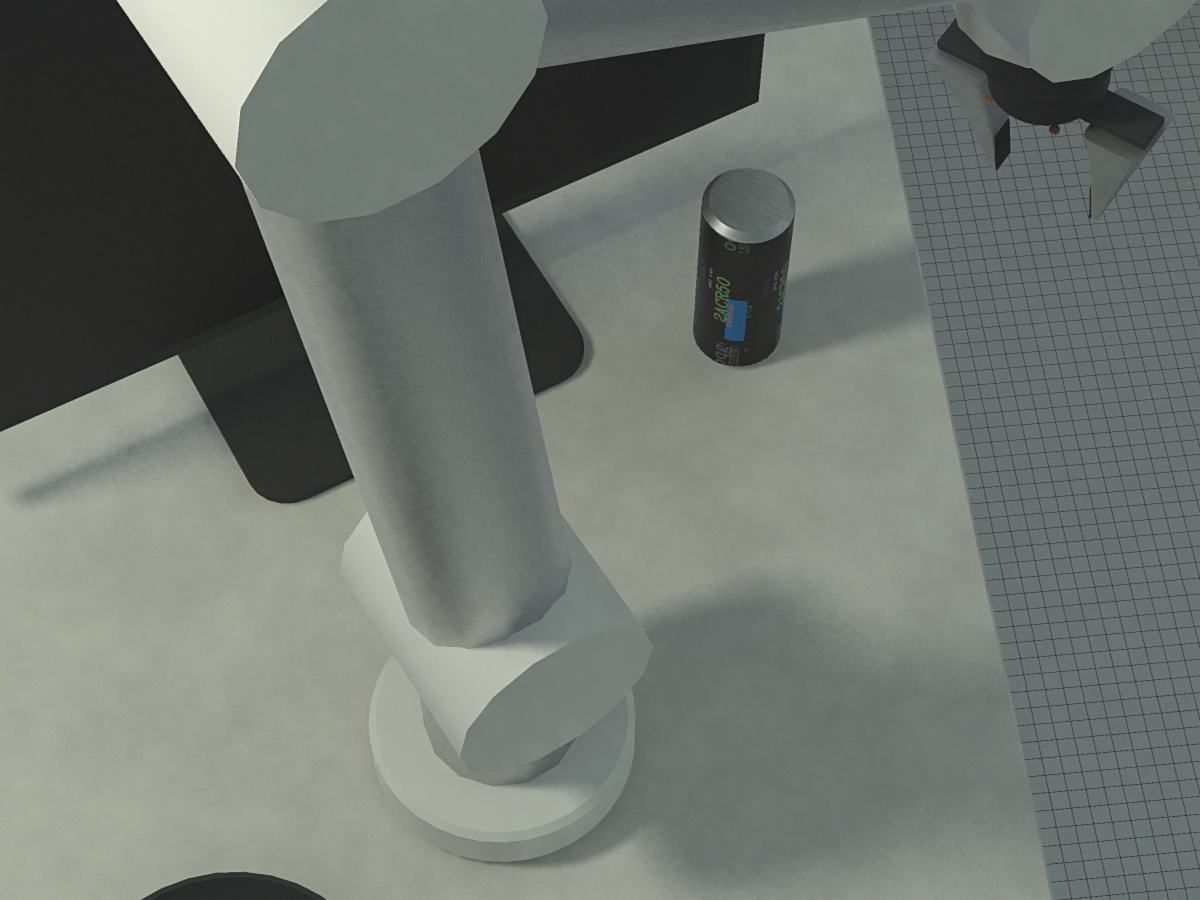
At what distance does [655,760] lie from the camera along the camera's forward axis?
1318 mm

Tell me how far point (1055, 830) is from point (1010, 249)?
2.096 feet

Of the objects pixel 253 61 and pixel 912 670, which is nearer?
pixel 253 61

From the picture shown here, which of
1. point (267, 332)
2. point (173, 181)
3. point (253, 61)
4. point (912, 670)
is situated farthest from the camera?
point (267, 332)

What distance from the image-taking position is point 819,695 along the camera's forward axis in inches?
52.72

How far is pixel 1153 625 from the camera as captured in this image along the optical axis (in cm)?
224.1

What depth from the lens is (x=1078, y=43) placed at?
963mm

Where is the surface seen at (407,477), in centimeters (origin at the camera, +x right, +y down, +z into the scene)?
(-7.8, 1.1, 97.9)

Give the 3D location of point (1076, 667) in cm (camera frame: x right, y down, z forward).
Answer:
(43.9, 20.1, 221.7)

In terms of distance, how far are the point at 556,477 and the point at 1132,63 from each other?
1.40 metres

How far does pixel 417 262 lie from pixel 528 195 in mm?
582

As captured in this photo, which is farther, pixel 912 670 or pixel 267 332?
pixel 267 332

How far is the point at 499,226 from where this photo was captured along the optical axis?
1.50 meters

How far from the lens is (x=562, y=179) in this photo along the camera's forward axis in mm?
1428

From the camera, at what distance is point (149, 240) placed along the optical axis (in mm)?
1277

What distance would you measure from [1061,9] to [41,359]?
623 mm

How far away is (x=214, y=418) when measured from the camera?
4.673 ft

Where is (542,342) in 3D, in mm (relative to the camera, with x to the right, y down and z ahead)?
(-35, -65, 1451)

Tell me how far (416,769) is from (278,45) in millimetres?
652

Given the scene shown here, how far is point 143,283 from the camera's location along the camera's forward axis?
51.28 inches

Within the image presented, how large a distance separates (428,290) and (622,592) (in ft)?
1.75

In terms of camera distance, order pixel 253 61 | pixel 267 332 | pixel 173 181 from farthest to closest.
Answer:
pixel 267 332 → pixel 173 181 → pixel 253 61

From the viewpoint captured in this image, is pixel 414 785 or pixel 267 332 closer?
pixel 414 785
